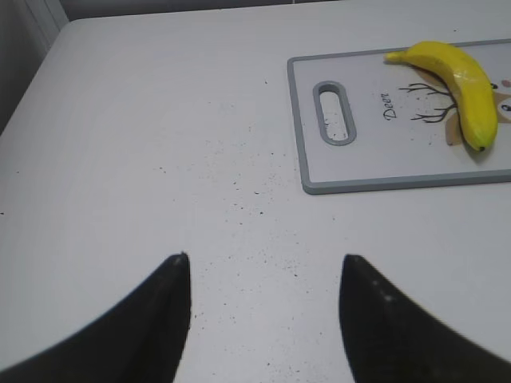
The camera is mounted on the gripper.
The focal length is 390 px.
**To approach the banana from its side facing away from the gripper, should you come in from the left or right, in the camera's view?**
right

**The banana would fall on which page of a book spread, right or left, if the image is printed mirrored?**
left

